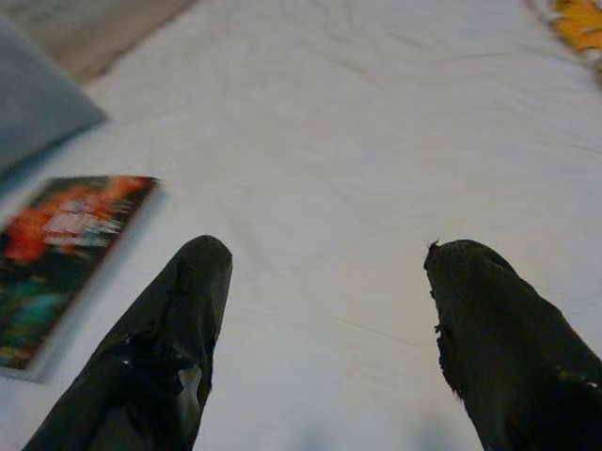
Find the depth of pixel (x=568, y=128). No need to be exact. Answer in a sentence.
The depth is 375 mm.
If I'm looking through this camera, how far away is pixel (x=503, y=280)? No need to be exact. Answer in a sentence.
The depth is 76 mm.
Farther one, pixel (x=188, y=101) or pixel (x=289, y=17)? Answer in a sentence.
Pixel (x=289, y=17) is the farther one.
